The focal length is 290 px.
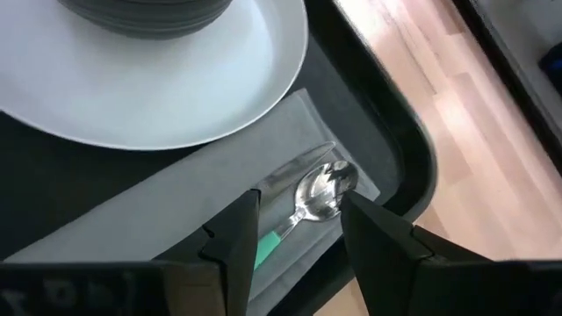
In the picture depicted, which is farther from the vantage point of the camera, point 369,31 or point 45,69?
point 369,31

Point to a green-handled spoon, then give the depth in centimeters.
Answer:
(320, 190), 23.3 centimeters

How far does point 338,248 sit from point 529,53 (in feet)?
9.310

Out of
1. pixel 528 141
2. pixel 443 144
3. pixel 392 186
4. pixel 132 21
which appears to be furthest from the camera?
pixel 528 141

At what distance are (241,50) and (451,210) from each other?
0.862ft

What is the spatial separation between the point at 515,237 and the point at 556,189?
11.1cm

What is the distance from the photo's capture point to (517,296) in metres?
0.039

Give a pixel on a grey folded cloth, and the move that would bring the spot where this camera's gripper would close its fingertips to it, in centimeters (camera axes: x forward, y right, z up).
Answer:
(158,219), offset (7.9, -9.0, -2.3)

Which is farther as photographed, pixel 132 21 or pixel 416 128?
pixel 416 128

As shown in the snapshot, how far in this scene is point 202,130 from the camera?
0.220 m

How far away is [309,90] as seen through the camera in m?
0.275

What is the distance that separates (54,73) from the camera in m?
0.198

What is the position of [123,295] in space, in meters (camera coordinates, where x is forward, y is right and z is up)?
(0.034, -0.019, -0.017)

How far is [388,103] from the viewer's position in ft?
0.938

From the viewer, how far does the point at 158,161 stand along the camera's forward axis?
0.691 feet

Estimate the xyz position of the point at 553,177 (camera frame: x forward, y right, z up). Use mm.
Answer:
(358, 348, -28)

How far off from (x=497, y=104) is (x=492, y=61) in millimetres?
68

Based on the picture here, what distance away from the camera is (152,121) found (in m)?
0.211

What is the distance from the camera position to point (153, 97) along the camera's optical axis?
21.8cm
